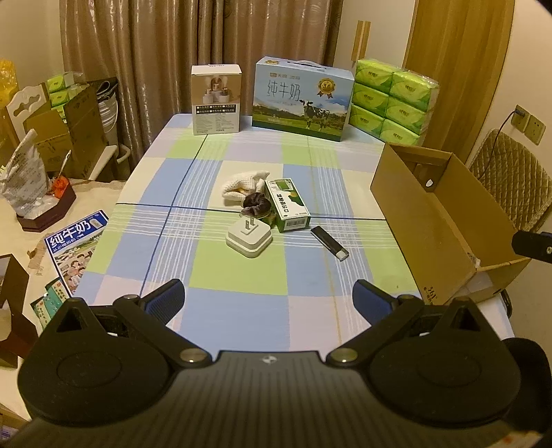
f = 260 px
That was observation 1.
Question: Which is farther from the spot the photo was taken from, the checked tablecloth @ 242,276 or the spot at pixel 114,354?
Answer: checked tablecloth @ 242,276

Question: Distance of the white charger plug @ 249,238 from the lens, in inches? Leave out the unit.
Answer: 16.0

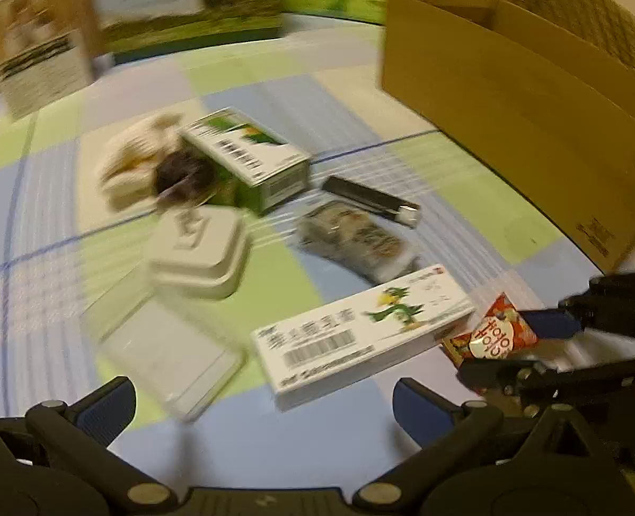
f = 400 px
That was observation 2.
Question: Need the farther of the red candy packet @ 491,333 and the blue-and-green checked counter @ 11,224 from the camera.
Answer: blue-and-green checked counter

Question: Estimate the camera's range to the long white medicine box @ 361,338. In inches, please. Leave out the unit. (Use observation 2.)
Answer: 8.0

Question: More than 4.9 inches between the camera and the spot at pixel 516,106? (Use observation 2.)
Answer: yes

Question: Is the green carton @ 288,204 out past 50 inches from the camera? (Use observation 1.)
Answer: no

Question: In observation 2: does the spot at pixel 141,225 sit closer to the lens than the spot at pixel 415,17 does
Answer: yes

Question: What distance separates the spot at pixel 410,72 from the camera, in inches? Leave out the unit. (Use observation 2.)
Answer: 15.5

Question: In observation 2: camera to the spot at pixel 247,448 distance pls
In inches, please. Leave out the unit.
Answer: 7.3

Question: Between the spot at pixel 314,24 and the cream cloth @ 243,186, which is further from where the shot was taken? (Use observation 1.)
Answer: spot at pixel 314,24

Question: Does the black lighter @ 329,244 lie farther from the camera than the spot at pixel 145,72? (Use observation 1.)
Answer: no

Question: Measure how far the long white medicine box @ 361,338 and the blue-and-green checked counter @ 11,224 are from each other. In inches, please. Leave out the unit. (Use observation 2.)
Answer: 12.5

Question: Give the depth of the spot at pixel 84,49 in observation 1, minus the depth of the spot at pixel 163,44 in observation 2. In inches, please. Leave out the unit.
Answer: 23.3

